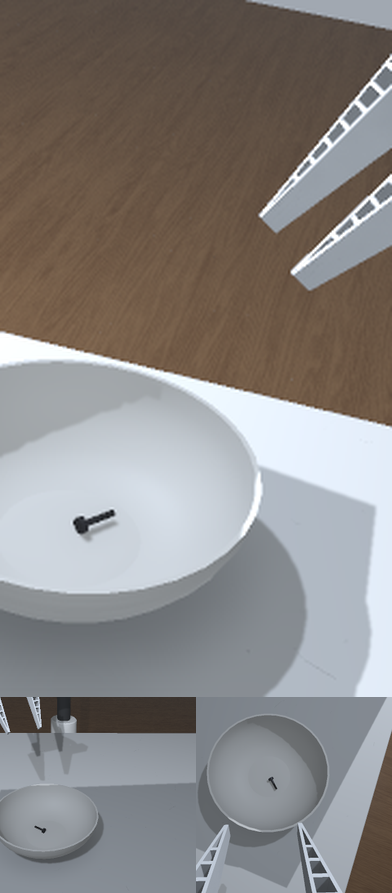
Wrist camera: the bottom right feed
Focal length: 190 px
how far is the hand from the bowl at the finger tips
Reply in plain English.

The straight-line distance between the gripper tips and the bowl is 21.4 cm.

Would the tool's pointing direction hit within 4 cm of the bolt?

no

What depth does the camera see the bolt at? Reply in plain English.

From where the picture was taken, the bolt is about 33.6 cm away.

